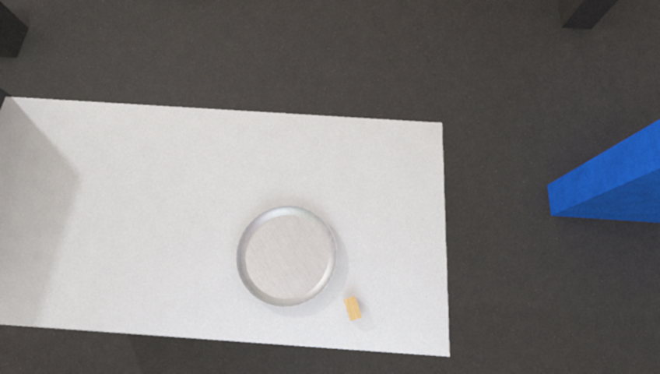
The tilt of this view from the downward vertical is 19 deg.
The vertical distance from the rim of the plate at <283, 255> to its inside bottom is 1.6 cm.
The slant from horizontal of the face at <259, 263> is 0 deg.
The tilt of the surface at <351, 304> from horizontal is 1 deg.
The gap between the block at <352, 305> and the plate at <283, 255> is 4.2 cm.
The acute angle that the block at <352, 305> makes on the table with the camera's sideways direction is 73 deg.
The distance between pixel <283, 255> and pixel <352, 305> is 17.0 cm.
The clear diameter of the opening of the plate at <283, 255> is 20.3 cm.
